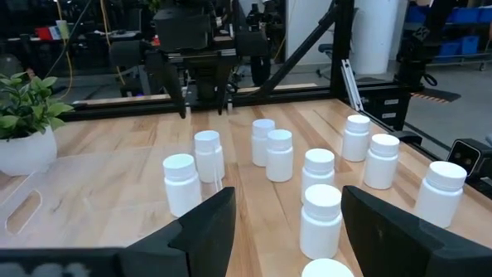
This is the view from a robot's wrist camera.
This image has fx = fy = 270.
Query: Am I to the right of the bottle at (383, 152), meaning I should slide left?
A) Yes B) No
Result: B
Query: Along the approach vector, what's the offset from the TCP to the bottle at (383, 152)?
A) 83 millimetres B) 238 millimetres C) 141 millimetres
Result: B
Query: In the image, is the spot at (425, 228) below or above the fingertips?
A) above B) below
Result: B
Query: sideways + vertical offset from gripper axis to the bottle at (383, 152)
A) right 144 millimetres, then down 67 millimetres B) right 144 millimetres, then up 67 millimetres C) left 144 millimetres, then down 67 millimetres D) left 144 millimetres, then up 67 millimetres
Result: A
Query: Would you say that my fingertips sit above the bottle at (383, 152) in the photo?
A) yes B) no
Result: B
